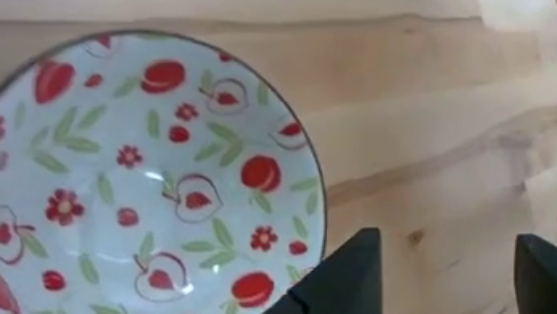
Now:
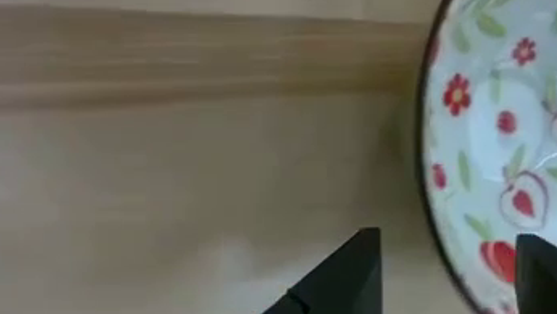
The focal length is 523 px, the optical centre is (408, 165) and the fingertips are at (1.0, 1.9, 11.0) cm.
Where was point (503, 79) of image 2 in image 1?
[113, 183]
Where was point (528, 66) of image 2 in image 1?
[138, 167]
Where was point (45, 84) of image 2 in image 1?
out of view
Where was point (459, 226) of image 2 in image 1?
out of view
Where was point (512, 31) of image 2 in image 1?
[108, 144]
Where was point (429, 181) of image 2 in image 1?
out of view
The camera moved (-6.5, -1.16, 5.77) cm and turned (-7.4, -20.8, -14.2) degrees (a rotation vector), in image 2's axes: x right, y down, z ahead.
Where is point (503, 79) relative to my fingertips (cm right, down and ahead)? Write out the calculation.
Same point in image 1: (113, 183)
Lens distortion: small
With the camera's turn undone = (113, 183) rotated by (7.4, 20.8, 14.2) degrees = (337, 74)
Disparity in x = 337 − 503 = -166 px
Pixels from centre = 337 − 408 = -71 px
Depth = (focal length × move right − pixels from centre × move ahead) ÷ disparity = (523 × (-6.5) − (-71) × 5.77) ÷ (-166) = (-3399.5 − (-409.67)) ÷ (-166) = -2989.83 ÷ (-166) = 18.0 cm
Right of the camera = (x − centre x) × depth ÷ focal length = (503 − 408) × 18.0 ÷ 523 = 3.3 cm
Down from the camera = (y − centre y) × depth ÷ focal length = (79 − 165) × 18.0 ÷ 523 = -3.0 cm
From the fingertips = (right, down, depth) − fingertips = (3.3, -3.0, 18.0) − (1.0, 1.9, 11.0) = (2.3, -4.9, 7.0) cm
Would the fingertips close on that exact spot? no
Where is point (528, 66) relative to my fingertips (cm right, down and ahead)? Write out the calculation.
Same point in image 1: (138, 167)
Lens distortion: small
With the camera's turn undone = (138, 167) rotated by (7.4, 20.8, 14.2) degrees = (360, 64)
Disparity in x = 360 − 528 = -168 px
Pixels from centre = 360 − 408 = -48 px
Depth = (focal length × move right − pixels from centre × move ahead) ÷ disparity = (523 × (-6.5) − (-48) × 5.77) ÷ (-168) = (-3399.5 − (-276.96)) ÷ (-168) = -3122.54 ÷ (-168) = 18.6 cm
Right of the camera = (x − centre x) × depth ÷ focal length = (528 − 408) × 18.6 ÷ 523 = 4.3 cm
Down from the camera = (y − centre y) × depth ÷ focal length = (66 − 165) × 18.6 ÷ 523 = -3.5 cm
From the fingertips = (right, down, depth) − fingertips = (4.3, -3.5, 18.6) − (1.0, 1.9, 11.0) = (3.3, -5.4, 7.6) cm
Would the fingertips close on that exact spot? no
